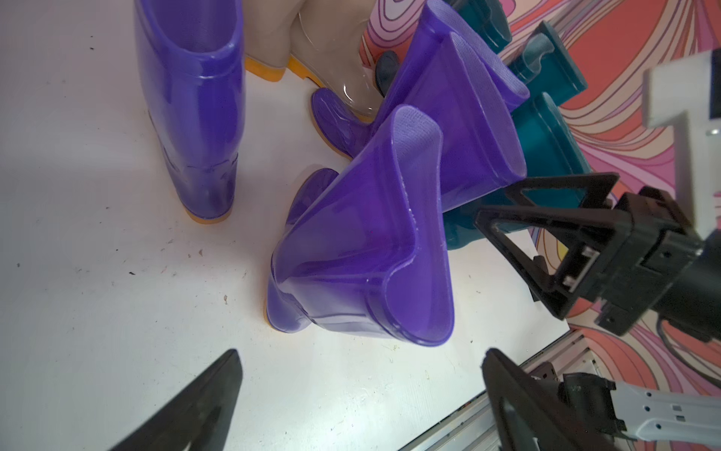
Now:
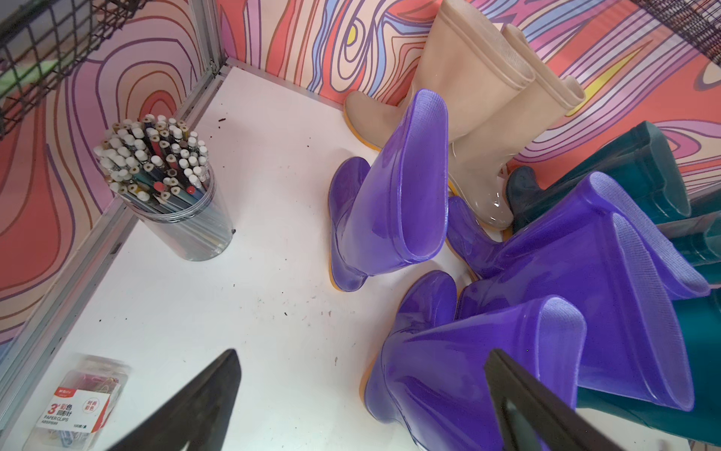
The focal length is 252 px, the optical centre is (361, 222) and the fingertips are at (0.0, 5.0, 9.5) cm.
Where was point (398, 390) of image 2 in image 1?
[289, 283]
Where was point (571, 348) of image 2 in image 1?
[431, 164]
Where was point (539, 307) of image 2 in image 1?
[392, 125]
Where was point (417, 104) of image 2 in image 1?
out of view
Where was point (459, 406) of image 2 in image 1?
[355, 256]
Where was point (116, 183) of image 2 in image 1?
out of view
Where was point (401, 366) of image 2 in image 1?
[290, 260]
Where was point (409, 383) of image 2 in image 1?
[303, 268]
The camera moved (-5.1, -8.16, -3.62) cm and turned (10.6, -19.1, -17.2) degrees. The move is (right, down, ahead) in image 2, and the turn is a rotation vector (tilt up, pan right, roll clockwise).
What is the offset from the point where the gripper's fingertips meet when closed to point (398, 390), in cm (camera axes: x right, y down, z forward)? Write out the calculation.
Same point in image 1: (289, 283)
Lens distortion: small, but non-square pixels can throw off triangulation
Depth ≈ 26.9 cm
Right of the camera ≈ 4.0 cm
Down from the camera ≈ 16.8 cm
From the fingertips = (right, down, depth) - fingertips = (4.0, 16.8, 26.9) - (0.0, 5.0, 9.5) = (4.0, 11.8, 17.4) cm
Would closing now pinch that exact spot? no
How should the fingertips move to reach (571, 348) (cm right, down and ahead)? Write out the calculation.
Same point in image 1: (431, 164)
Lens distortion: small, but non-square pixels can throw off triangulation
Depth ≈ 19.3 cm
Right of the camera ≈ 16.1 cm
Down from the camera ≈ 9.1 cm
From the fingertips = (right, down, depth) - fingertips = (16.1, 9.1, 19.3) - (0.0, 5.0, 9.5) = (16.1, 4.1, 9.8) cm
Would closing now pinch that exact spot? no
